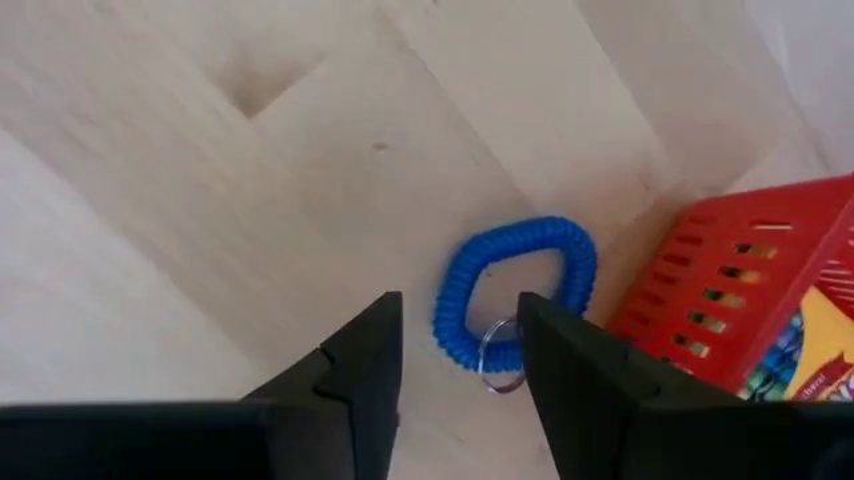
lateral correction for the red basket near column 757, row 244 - Right
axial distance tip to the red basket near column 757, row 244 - 5 mm
